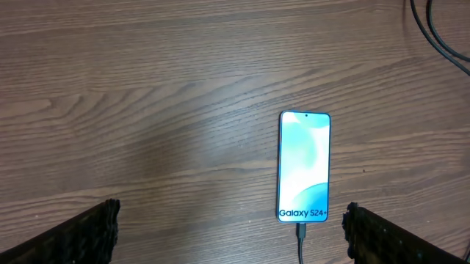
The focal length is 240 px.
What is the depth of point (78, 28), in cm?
31.0
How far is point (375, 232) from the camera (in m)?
0.081
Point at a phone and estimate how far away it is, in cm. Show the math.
Location: (304, 125)
Endpoints: (302, 222), (305, 112)
Apparent span = √((305 - 302)² + (222 - 112)²) = 110 px
Physical span ≈ 15.6 cm
Distance from the camera = focal length · physical span / apparent span = 240 · 15.6 / 110 = 34.0 cm
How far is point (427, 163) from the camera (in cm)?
37.6
